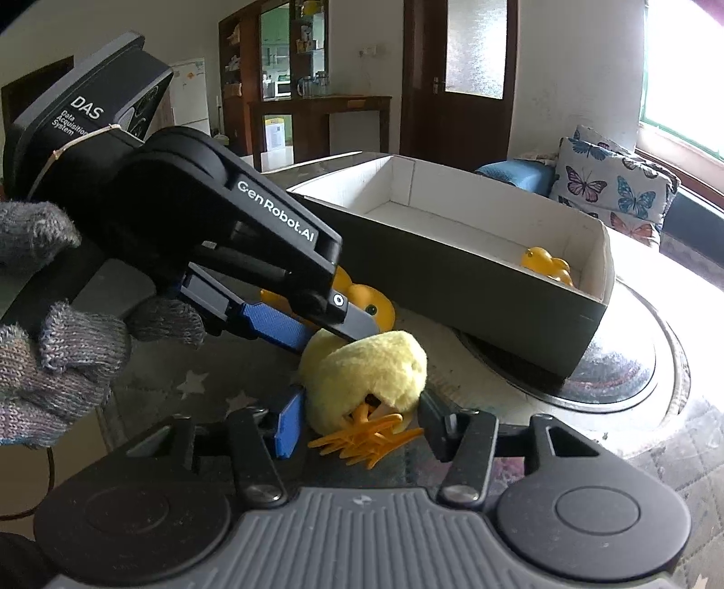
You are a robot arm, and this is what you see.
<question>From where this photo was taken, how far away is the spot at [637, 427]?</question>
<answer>6.8 inches</answer>
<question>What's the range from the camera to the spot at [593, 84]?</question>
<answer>46.5 inches</answer>
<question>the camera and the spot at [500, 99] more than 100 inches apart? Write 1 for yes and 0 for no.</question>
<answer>0</answer>
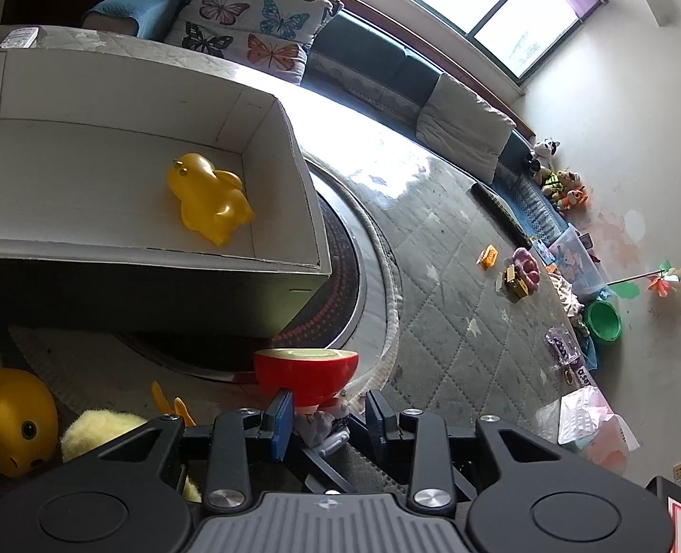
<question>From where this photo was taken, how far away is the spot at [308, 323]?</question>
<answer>9.4 inches</answer>
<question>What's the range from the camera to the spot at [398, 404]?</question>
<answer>9.2 inches</answer>
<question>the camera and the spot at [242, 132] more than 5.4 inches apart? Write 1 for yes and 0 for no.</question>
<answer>1</answer>
